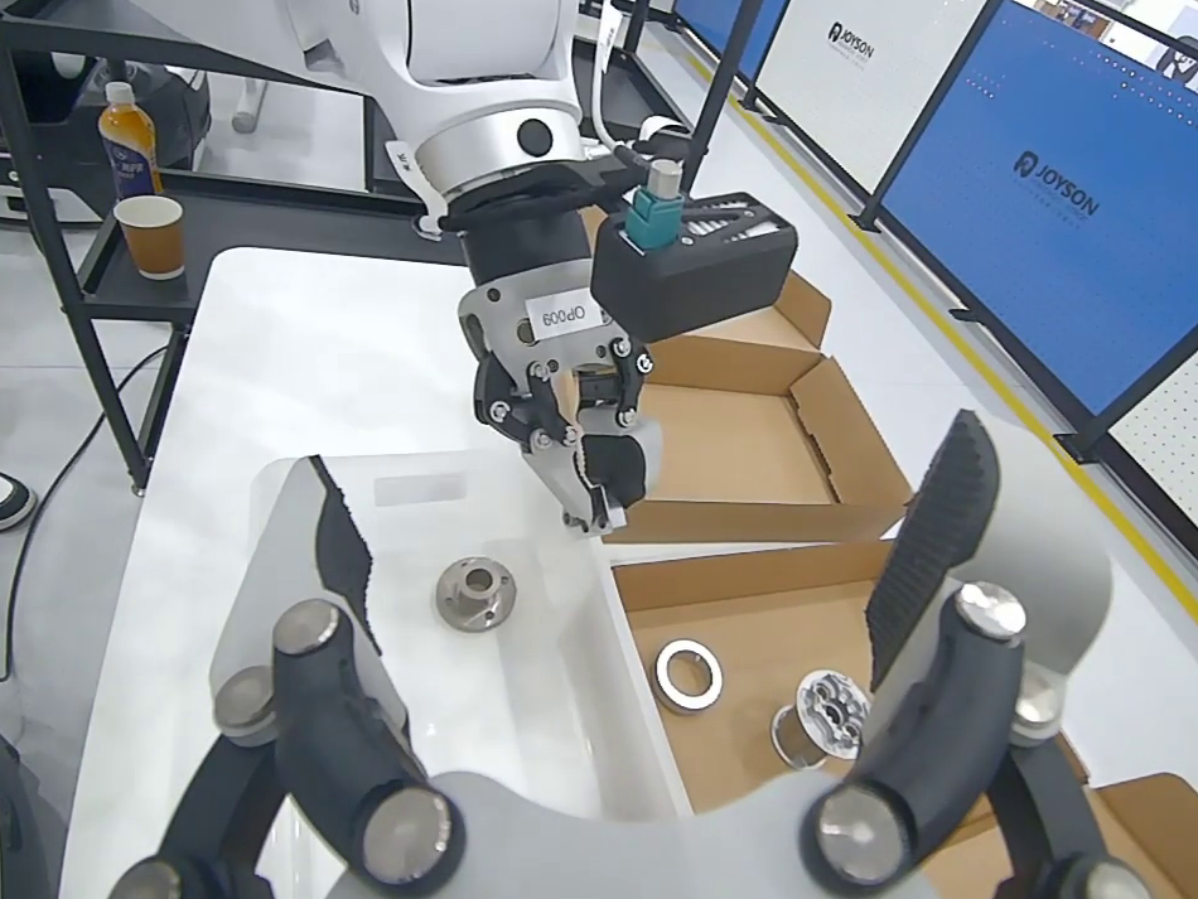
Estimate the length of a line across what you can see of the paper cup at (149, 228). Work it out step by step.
True span: about 9.2 cm
Edges: (148, 195), (151, 278)
Span in pixels = sqrt((151 - 148)^2 + (278 - 195)^2) = 83 px
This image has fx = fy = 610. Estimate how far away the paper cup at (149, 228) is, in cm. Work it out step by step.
Distance = focal length * true span / span in pixels = 610 * 9.2 / 83 = 67.6 cm
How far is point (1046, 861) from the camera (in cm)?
6.9
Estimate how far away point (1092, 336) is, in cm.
127.8
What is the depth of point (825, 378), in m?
0.654
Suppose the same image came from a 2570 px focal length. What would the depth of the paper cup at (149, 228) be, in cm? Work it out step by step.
Distance = focal length * true span / span in pixels = 2570 * 9.2 / 83 = 284.9 cm
